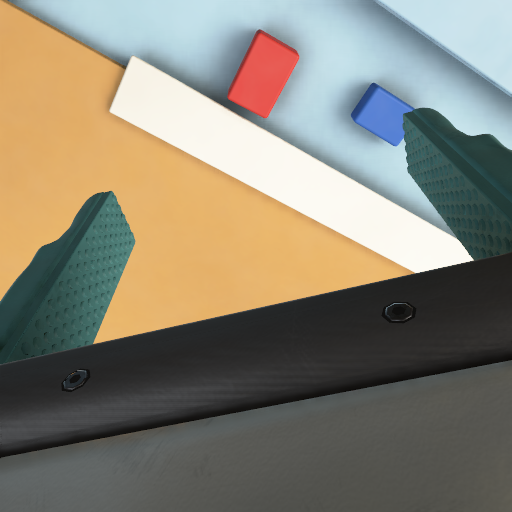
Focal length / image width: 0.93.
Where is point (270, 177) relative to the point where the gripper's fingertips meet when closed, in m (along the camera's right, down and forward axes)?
(0.013, -0.047, 0.278)

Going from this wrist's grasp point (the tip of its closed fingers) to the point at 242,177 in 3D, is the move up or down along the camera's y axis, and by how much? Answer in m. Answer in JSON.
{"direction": "up", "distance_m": 0.047}

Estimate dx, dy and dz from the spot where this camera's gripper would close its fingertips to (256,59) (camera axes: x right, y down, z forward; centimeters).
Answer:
(-0.1, -13.4, 21.3)

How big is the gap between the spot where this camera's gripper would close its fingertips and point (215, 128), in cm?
27.0

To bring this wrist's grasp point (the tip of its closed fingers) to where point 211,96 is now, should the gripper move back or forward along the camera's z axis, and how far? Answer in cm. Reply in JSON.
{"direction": "forward", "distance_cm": 25.5}

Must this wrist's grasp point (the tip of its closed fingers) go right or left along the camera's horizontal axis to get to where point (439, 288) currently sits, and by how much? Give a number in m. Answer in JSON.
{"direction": "right", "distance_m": 0.026}

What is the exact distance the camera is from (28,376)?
0.259 feet

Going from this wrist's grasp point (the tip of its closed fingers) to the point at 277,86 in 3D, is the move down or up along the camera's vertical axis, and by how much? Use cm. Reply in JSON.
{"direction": "up", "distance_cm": 11.6}

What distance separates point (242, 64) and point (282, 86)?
3.8 centimetres

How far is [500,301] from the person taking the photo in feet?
0.213

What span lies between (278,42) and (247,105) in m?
0.056

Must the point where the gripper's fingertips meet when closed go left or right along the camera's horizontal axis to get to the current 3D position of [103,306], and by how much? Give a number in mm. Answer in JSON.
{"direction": "left", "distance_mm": 51}

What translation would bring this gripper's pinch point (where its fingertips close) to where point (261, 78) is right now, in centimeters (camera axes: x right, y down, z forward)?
(0.3, -12.2, 22.1)

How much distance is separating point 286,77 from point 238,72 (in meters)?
0.041

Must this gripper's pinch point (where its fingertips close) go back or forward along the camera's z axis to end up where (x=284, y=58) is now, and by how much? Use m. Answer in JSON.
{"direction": "forward", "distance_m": 0.213}

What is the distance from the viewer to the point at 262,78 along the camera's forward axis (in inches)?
15.91

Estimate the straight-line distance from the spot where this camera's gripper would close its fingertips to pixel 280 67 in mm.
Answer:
253

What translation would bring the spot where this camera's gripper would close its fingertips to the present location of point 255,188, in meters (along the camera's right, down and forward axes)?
(-0.002, -0.038, 0.285)

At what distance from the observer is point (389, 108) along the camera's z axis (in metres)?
0.424

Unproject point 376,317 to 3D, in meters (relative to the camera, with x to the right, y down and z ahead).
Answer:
(0.017, 0.009, 0.069)
